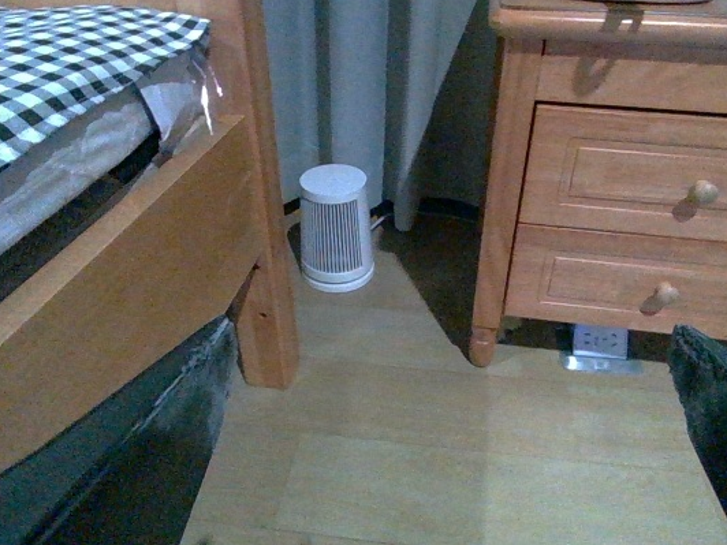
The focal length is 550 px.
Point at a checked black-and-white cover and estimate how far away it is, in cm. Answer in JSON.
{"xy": [48, 70], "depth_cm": 32.1}
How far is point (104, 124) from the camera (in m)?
0.36
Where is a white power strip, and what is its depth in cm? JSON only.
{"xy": [597, 346], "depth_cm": 78.8}
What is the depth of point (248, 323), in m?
0.67
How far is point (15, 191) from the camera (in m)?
0.30
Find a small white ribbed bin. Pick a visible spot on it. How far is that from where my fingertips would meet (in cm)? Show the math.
Where the fingertips would meet: at (449, 340), depth ≈ 10.2 cm
Small white ribbed bin: at (336, 226), depth ≈ 88.2 cm
Forward = object depth - fingertip depth = 88.2 - 10.2 = 78.0 cm
Right of the fingertips ≈ -11.4 cm
Down from the fingertips ≈ -2.1 cm
Straight-line distance = √(forward² + right² + down²) = √(78.0² + (-11.4)² + (-2.1)²) = 78.9 cm
